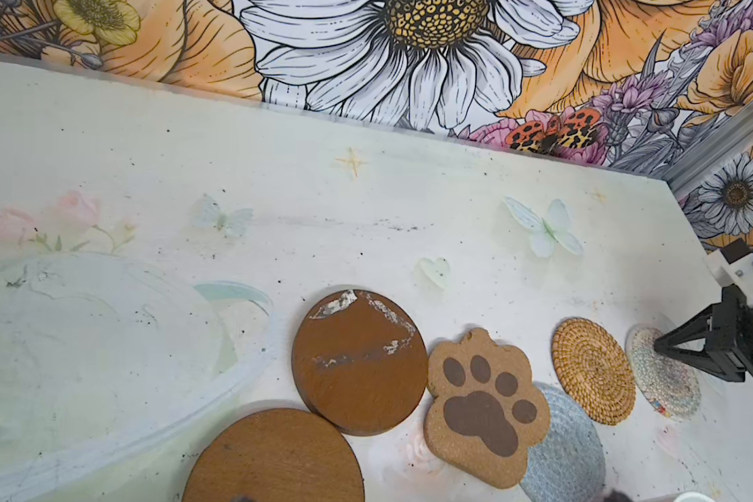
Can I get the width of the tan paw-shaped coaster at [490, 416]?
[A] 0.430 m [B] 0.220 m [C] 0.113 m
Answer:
C
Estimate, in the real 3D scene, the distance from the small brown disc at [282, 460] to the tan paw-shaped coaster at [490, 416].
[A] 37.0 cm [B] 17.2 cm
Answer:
B
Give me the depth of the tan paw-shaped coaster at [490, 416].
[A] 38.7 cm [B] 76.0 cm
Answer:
A
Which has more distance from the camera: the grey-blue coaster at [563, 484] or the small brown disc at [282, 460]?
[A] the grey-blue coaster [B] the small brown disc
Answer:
A
